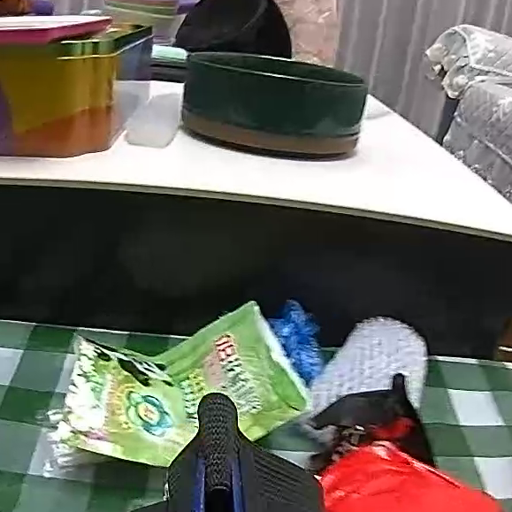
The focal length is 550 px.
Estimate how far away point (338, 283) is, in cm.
32.6
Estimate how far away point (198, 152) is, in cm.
35.3
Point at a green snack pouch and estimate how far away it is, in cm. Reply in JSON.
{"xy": [133, 404], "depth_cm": 25.3}
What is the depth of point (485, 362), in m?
0.35
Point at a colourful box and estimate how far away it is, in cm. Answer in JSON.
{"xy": [64, 96], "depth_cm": 30.0}
